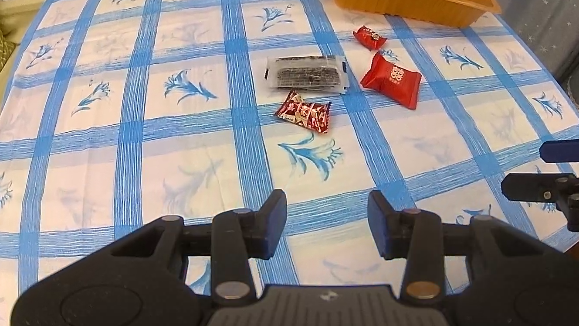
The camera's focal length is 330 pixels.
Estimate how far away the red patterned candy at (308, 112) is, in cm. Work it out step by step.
Physical span ≈ 5.0 cm
Opposite edges: (282, 105), (329, 119)
Apparent span = √((329 − 282)² + (119 − 105)²) = 49 px
Distance = focal length × physical span ÷ apparent span = 330 × 5.0 ÷ 49 = 33.7 cm
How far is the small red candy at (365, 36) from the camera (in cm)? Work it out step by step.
Physical span ≈ 4.2 cm
Opposite edges: (355, 30), (383, 47)
Apparent span = √((383 − 355)² + (47 − 30)²) = 33 px
Distance = focal length × physical span ÷ apparent span = 330 × 4.2 ÷ 33 = 42.0 cm
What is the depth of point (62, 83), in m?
0.304
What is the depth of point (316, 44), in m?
0.404
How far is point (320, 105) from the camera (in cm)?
32.0
